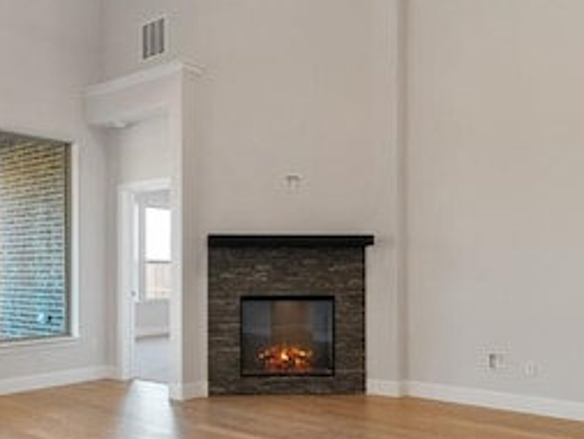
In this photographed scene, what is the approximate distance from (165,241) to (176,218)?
6.40 metres

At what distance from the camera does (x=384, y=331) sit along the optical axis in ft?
19.6

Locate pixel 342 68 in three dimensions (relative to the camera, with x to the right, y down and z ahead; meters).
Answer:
(0.47, -1.42, 6.34)

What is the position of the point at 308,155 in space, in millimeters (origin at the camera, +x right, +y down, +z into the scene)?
(139, -582, 6274)

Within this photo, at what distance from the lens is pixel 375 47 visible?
631 cm

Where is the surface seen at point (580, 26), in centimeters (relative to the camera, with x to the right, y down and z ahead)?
(223, -146, 528)

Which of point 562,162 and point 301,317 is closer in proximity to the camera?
point 562,162

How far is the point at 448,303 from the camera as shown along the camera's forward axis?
5.73m

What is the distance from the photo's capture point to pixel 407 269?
19.8ft

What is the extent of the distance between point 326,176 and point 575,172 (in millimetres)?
2184

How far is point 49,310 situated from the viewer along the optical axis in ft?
21.5

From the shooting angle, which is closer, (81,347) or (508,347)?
(508,347)

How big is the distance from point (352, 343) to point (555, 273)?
6.28 feet

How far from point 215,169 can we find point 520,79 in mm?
2792

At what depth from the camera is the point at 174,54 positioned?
640 centimetres

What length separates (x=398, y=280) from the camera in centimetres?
594

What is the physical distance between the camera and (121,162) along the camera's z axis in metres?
7.06

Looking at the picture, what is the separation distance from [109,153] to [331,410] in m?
3.85

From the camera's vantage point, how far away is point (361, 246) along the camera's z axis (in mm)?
6078

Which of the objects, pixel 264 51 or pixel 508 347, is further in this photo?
pixel 264 51

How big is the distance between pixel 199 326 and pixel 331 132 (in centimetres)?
228
